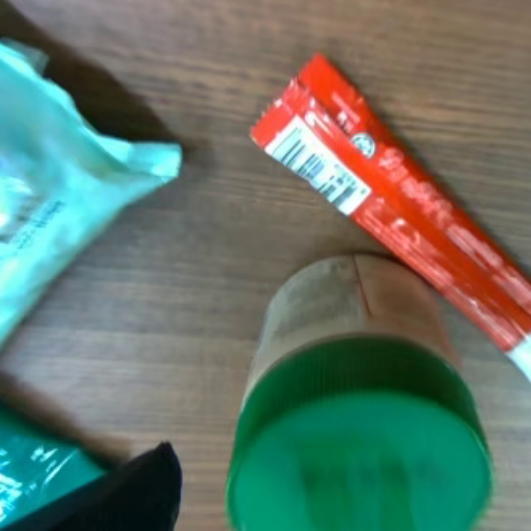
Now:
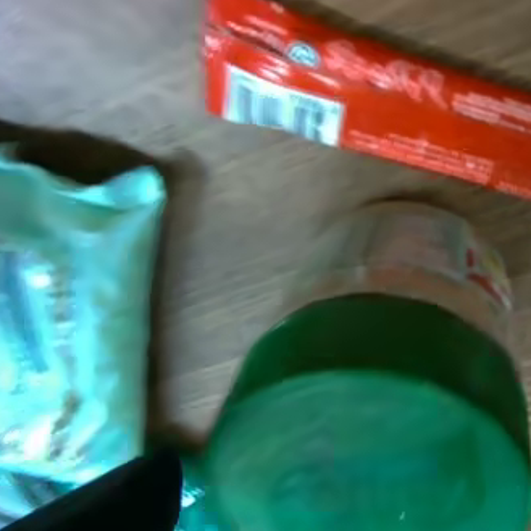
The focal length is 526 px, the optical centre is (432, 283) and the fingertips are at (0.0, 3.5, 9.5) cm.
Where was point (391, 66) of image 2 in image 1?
[422, 185]
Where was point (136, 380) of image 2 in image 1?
[16, 321]
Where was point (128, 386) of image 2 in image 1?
[8, 325]
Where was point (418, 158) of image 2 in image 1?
[403, 252]
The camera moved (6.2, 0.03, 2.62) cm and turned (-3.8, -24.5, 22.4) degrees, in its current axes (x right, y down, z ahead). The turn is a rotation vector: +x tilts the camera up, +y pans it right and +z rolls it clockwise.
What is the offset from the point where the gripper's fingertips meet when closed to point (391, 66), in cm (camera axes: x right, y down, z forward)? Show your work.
In image 1: (422, 185)
Lens distortion: small
Without the rotation = (422, 185) rotated by (3.8, 24.5, -22.4) degrees = (606, 106)
Shift in x = 606 - 391 = 215 px
Pixels from centre = 606 - 432 = 174 px
Depth = (focal length * move right - pixels from centre * move ahead) / shift = (526 * 6.2 - 174 * 2.62) / 215 = (3261.2 - 455.88) / 215 = 2805.32 / 215 = 13.0 cm
Right of the camera = (x - centre x) * depth / focal length = (391 - 432) * 13.0 / 526 = -1.0 cm
Down from the camera = (y - centre y) * depth / focal length = (66 - 283) * 13.0 / 526 = -5.4 cm
From the fingertips = (right, down, depth) - fingertips = (-1.0, -5.4, 13.0) - (0.0, 3.5, 9.5) = (-1.0, -8.9, 3.5) cm
Would the fingertips close on that exact spot? no
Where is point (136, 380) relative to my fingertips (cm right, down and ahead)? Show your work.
In image 1: (16, 321)
Lens distortion: small
Without the rotation = (16, 321) rotated by (3.8, 24.5, -22.4) degrees = (329, 370)
Shift in x = 329 - 136 = 193 px
Pixels from centre = 329 - 432 = -103 px
Depth = (focal length * move right - pixels from centre * move ahead) / shift = (526 * 6.2 - (-103) * 2.62) / 193 = (3261.2 - (-269.86)) / 193 = 3531.06 / 193 = 18.3 cm
Right of the camera = (x - centre x) * depth / focal length = (136 - 432) * 18.3 / 526 = -10.3 cm
Down from the camera = (y - centre y) * depth / focal length = (380 - 283) * 18.3 / 526 = 3.4 cm
From the fingertips = (right, down, depth) - fingertips = (-10.3, 3.4, 18.3) - (0.0, 3.5, 9.5) = (-10.3, -0.1, 8.8) cm
Would the fingertips close on that exact spot? no
